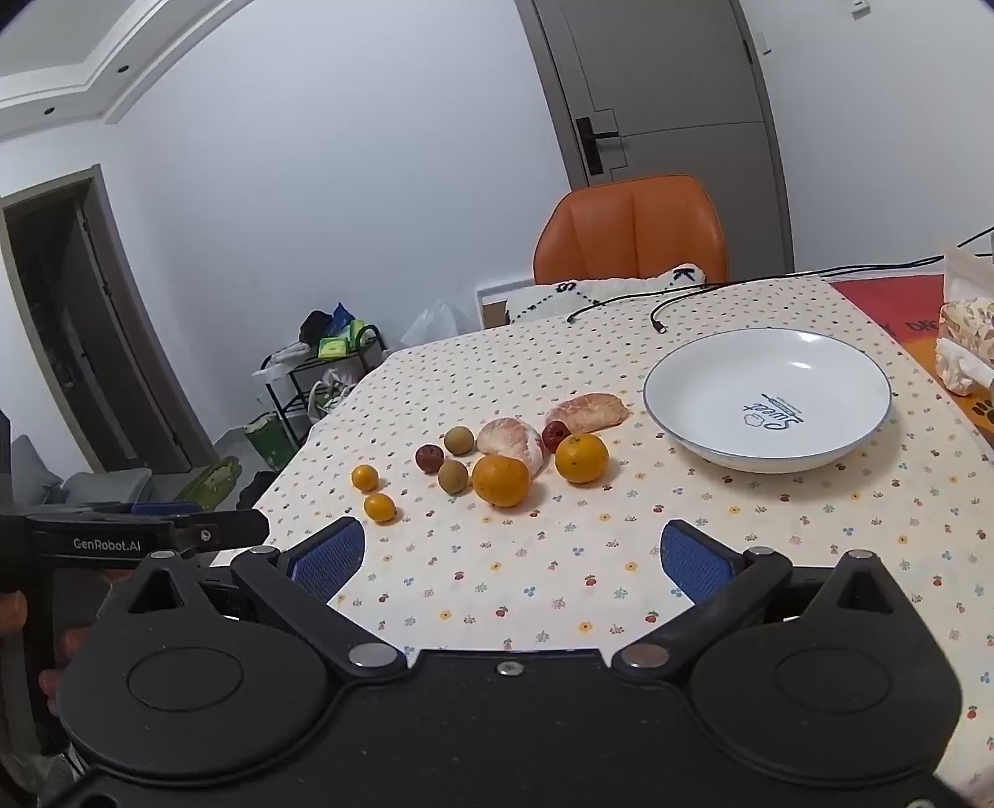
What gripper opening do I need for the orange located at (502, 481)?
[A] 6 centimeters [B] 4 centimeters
[B]
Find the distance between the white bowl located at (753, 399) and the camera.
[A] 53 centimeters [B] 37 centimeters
[B]
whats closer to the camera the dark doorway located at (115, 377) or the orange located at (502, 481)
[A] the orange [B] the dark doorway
[A]
